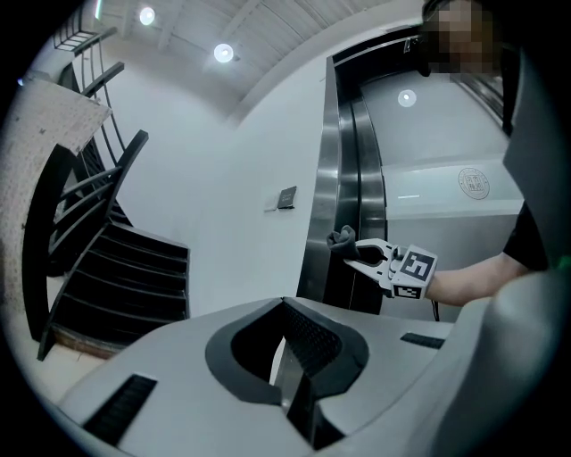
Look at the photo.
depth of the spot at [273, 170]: 716 mm
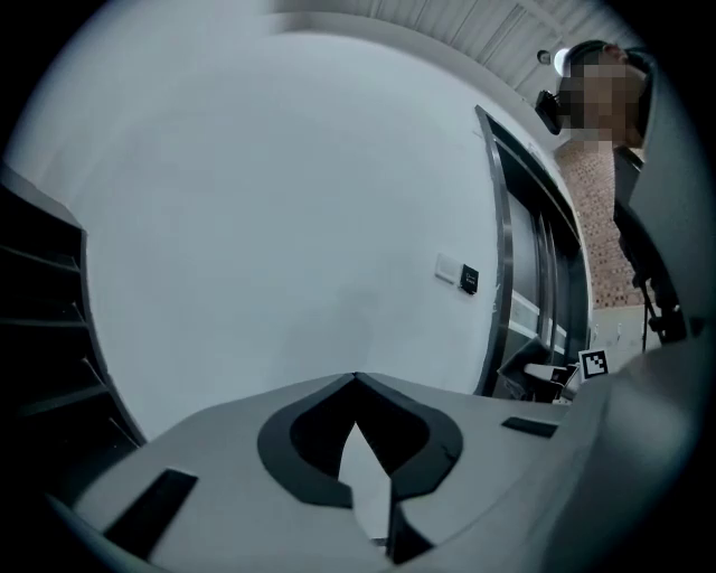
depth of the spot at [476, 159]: 840 mm
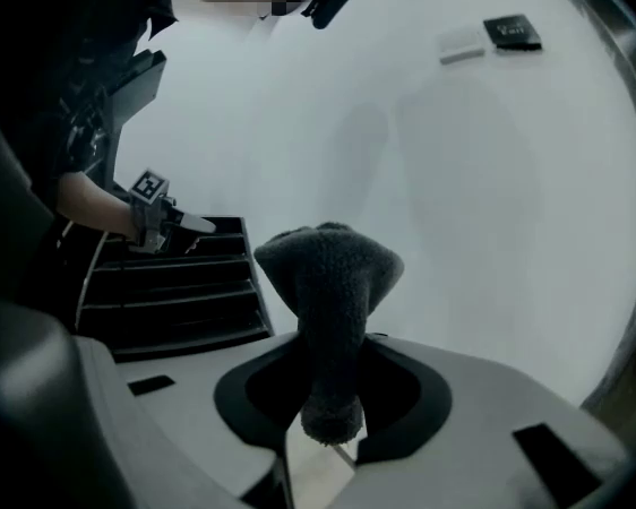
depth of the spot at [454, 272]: 206 mm
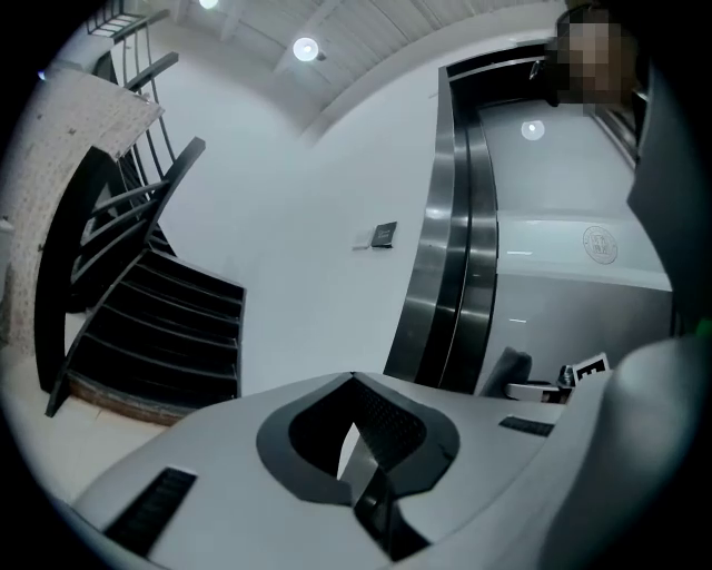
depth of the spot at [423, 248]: 403 mm
